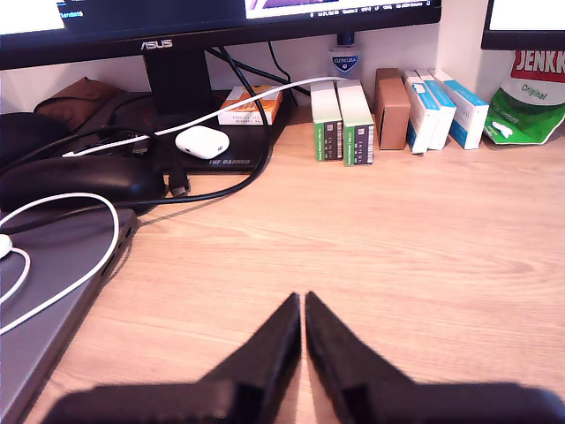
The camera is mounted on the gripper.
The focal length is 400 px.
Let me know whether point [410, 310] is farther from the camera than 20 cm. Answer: yes
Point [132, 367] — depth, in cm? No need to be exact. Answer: ~26 cm
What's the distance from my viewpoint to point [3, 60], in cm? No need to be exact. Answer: ~45 cm
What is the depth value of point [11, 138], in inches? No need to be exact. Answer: ~19 in
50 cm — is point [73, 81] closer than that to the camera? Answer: no
